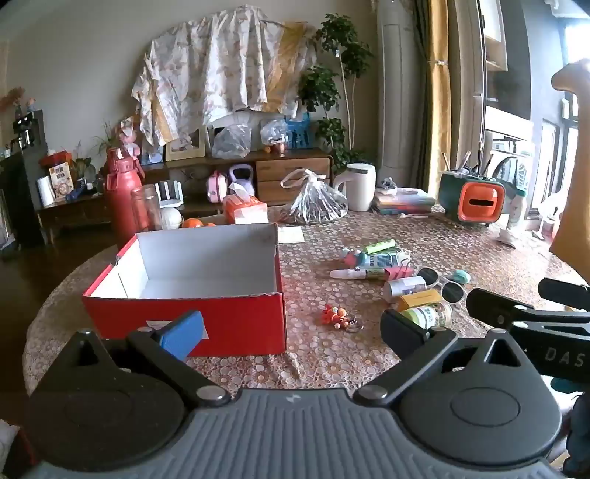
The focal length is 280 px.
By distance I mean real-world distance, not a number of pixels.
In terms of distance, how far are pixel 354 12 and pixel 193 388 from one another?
2323mm

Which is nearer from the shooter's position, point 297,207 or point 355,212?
point 297,207

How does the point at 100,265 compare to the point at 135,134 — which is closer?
the point at 100,265

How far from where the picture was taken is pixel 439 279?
18.38 inches

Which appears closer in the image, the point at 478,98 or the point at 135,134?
the point at 478,98

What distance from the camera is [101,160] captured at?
1847mm

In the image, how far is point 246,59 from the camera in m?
1.612

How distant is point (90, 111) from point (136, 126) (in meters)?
0.553

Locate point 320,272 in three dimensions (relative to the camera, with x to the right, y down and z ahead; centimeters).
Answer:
(5.7, 5.3, 54.3)

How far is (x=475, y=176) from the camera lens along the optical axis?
0.708 metres

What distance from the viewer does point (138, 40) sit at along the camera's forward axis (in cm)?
145.1

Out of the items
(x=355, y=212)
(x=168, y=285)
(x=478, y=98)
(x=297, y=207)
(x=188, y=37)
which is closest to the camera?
(x=168, y=285)

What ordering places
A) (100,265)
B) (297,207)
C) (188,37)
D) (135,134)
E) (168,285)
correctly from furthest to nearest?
(135,134) → (188,37) → (297,207) → (100,265) → (168,285)

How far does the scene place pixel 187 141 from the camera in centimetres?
190.3

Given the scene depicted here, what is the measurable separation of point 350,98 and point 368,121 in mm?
217

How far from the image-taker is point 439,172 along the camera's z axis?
5.252 ft

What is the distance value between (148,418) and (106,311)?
33.7cm

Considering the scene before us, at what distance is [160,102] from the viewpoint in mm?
1655

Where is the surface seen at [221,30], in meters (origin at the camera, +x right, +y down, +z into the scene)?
(-0.502, -1.545, 1.491)

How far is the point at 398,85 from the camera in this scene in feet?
5.054

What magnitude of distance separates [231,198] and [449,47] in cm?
176.1

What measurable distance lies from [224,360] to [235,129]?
1.660 m

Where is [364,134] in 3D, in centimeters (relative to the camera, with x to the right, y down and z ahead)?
(54.0, -82.8, 189.3)
